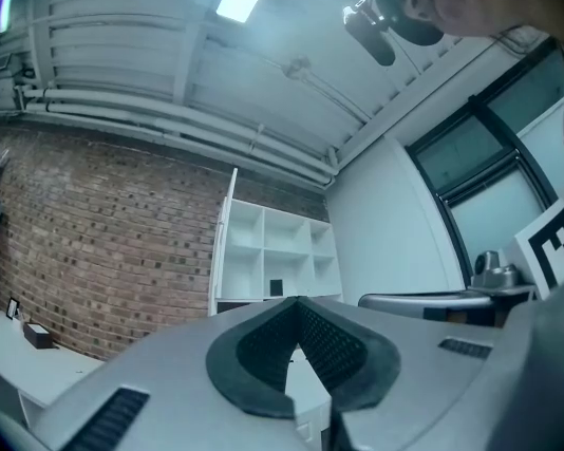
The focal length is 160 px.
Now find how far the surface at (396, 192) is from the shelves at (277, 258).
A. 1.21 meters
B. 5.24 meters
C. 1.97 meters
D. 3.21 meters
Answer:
A. 1.21 meters
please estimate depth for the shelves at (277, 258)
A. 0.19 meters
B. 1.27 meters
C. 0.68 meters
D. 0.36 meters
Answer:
B. 1.27 meters
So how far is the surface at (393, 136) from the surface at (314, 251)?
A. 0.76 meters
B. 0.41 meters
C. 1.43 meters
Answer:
C. 1.43 meters
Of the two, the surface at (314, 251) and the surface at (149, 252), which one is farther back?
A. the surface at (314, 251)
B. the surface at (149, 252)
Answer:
A. the surface at (314, 251)
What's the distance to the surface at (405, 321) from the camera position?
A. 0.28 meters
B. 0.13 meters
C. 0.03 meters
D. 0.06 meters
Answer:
D. 0.06 meters
